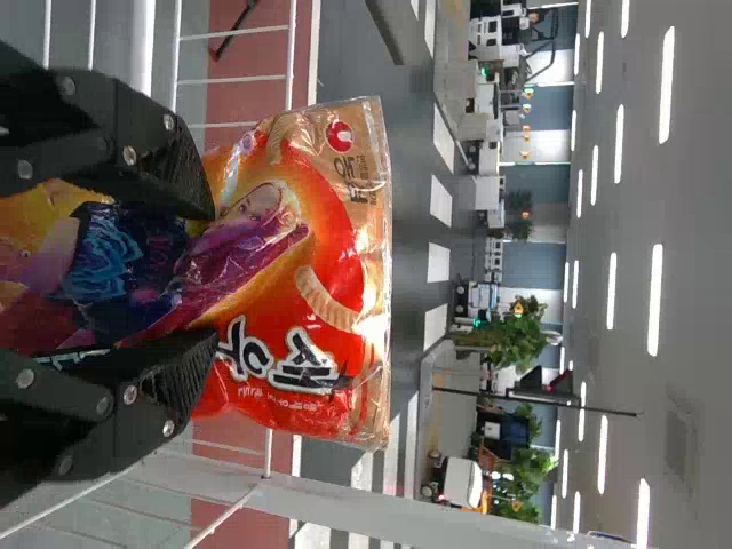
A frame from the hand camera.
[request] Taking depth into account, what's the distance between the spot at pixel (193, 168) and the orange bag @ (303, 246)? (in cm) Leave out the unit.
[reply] 4.7
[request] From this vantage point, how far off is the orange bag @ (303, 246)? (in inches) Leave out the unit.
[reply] 6.2
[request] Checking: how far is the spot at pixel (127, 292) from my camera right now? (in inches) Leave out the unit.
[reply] 6.3
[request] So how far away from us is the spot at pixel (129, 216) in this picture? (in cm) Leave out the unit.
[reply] 16.2
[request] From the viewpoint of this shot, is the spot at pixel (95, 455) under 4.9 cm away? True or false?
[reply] False
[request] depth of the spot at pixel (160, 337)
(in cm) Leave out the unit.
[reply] 15.4
